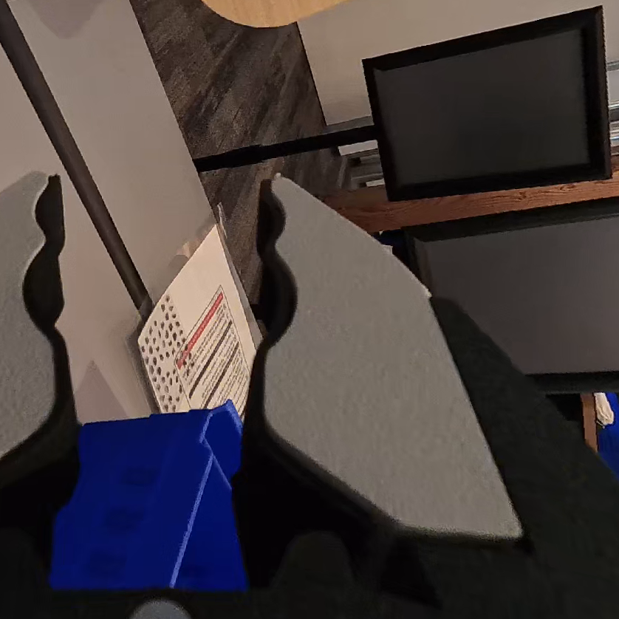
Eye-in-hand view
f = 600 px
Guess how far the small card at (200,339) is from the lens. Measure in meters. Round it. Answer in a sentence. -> The small card at (200,339) lies at roughly 0.54 meters from the camera.
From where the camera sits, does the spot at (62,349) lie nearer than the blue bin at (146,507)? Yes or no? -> Yes
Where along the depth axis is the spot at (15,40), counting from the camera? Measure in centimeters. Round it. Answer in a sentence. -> The spot at (15,40) sits 32 centimeters from the camera.
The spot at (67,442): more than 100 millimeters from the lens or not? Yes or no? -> No
